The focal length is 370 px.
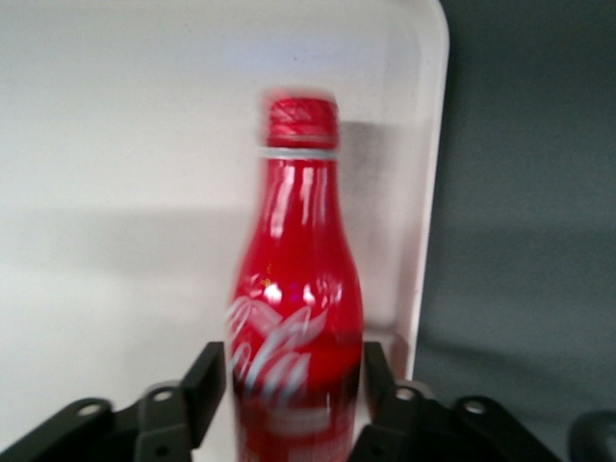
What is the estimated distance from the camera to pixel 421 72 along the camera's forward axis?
163mm

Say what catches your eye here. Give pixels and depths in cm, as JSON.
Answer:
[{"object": "coke bottle", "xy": [294, 319], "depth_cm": 12.0}, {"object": "tray", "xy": [126, 192], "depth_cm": 19.2}]

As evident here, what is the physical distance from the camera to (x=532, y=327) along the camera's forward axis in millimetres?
169

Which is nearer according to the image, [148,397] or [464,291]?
[148,397]

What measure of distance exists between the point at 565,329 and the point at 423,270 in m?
0.068

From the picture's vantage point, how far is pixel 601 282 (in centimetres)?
16.2

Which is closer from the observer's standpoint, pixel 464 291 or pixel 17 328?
pixel 464 291

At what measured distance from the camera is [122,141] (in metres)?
0.189

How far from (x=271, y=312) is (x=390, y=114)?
0.104 metres

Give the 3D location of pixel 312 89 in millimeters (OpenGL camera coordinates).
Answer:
(0, 66, -172)

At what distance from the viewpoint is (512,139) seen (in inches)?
6.38

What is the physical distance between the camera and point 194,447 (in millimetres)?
112

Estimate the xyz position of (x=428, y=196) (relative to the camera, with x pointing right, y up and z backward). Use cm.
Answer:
(5.3, 1.6, -16.8)

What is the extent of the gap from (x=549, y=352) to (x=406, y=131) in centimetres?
12.1

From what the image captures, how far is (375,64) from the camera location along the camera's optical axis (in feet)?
0.546

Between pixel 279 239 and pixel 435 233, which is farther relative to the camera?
pixel 435 233

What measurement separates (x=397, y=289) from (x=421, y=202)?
4.2cm

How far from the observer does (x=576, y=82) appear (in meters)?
0.156
